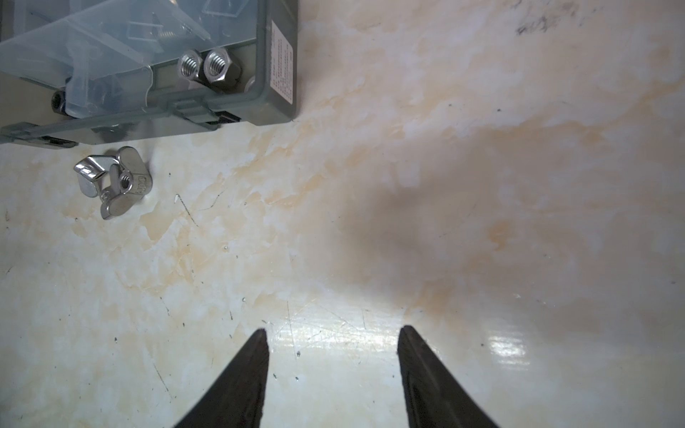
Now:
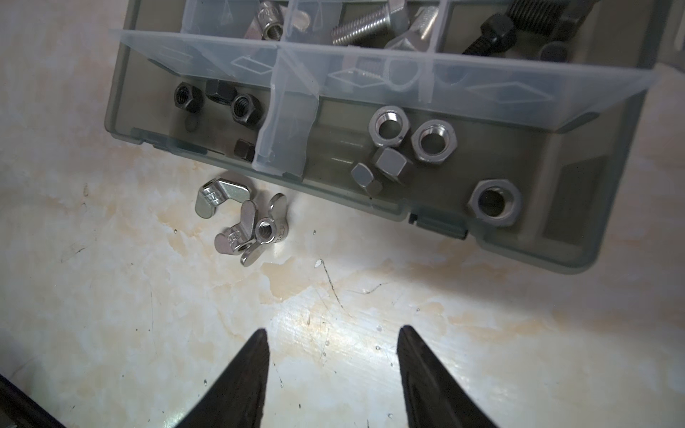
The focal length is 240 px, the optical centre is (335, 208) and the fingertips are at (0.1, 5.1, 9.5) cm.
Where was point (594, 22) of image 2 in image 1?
out of view
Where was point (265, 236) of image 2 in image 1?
[125, 186]
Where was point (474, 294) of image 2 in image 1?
[276, 173]
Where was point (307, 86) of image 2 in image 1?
[128, 56]
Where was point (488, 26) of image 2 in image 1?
out of view
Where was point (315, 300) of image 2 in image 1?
[179, 229]
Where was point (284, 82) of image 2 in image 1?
[86, 48]
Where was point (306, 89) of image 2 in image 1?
[131, 60]
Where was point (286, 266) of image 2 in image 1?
[155, 211]
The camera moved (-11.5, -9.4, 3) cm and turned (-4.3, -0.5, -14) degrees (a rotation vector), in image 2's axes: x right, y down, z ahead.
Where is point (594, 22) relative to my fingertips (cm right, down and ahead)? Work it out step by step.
In image 1: out of view, so can't triangulate
Depth by eye ≈ 12.3 cm
Right of the camera ≈ 13.3 cm
Down from the camera ≈ -8.9 cm
Offset = (right, down, depth) - fingertips = (13.3, -8.9, 12.3) - (0.1, 5.1, 9.5) = (13.2, -14.0, 2.8) cm
Between the fingers? no
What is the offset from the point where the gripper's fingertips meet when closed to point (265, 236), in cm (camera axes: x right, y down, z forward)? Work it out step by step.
In image 1: (125, 186)
Lens distortion: small
Corrected for the turn = (125, 186) rotated by (4.3, 0.5, 14) degrees = (139, 117)
Parallax in x = 139 - 265 = -126 px
Pixels from centre = 139 - 335 = -196 px
Depth = (focal length × move right - pixels from centre × move ahead) / parallax = (240 × (-11.5) - (-196) × 3) / (-126) = (-2760 - (-588)) / (-126) = -2172 / (-126) = 17.2 cm
Right of the camera = (x - centre x) × depth / focal length = (265 - 335) × 17.2 / 240 = -5.0 cm
Down from the camera = (y - centre y) × depth / focal length = (236 - 208) × 17.2 / 240 = 2.0 cm
Offset = (right, down, depth) - fingertips = (-5.0, 2.0, 17.2) - (0.1, 5.1, 9.5) = (-5.1, -3.1, 7.7) cm
Between the fingers? no
